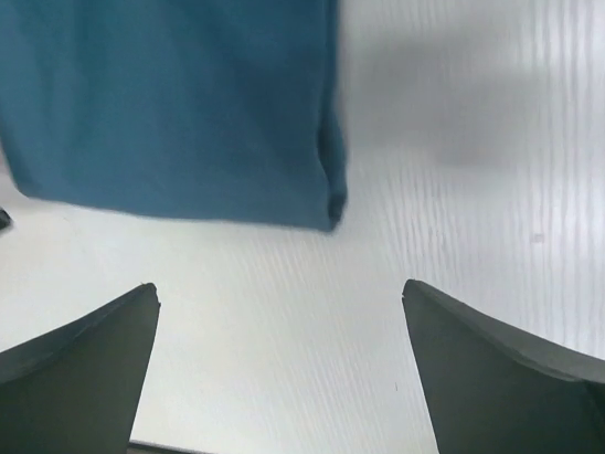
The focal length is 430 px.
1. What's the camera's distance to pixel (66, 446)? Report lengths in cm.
About 8.4cm from the camera.
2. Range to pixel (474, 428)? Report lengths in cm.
Its depth is about 9.7cm.
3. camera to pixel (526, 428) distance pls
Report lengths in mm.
Somewhere near 77mm.
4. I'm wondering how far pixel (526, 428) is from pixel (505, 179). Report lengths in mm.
Roughly 133mm in a straight line.
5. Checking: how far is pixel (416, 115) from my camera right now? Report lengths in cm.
Estimated at 19.0cm.
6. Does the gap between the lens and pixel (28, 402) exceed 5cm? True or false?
true
